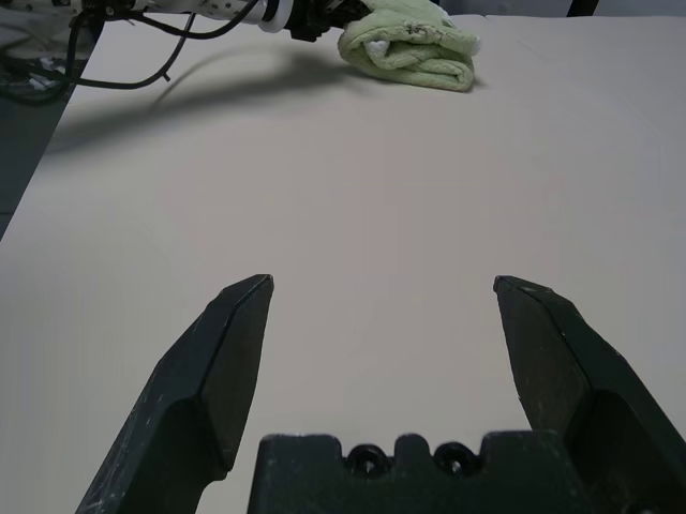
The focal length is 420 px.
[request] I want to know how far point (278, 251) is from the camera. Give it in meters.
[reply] 0.258 m
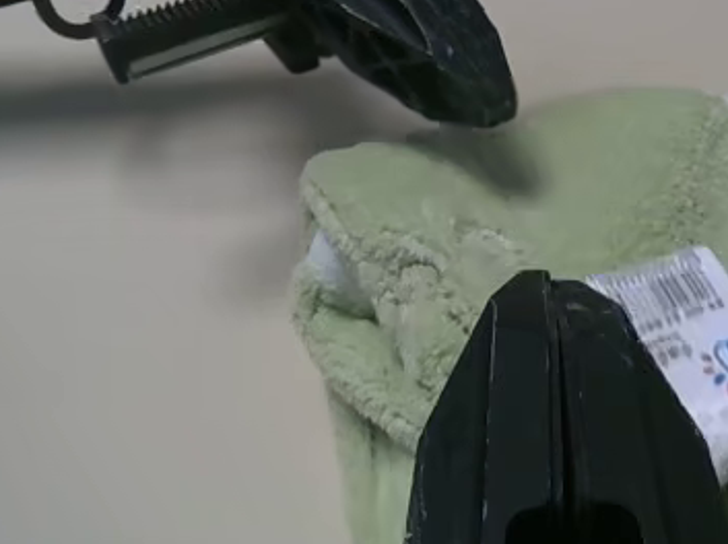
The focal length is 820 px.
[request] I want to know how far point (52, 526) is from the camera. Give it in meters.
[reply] 0.181 m
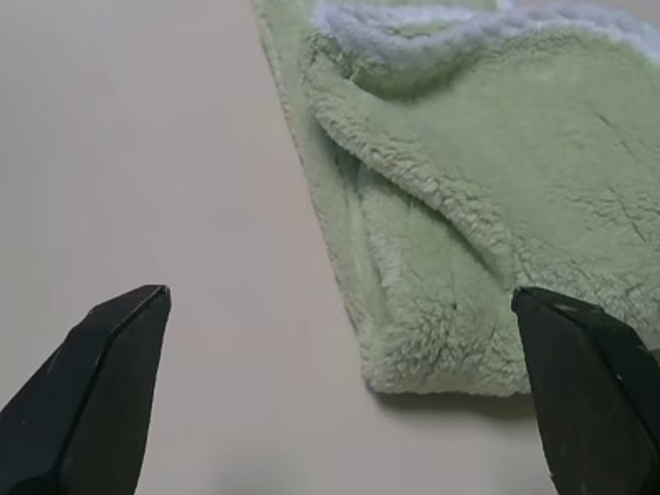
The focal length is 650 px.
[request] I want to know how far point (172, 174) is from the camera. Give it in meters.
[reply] 0.218 m
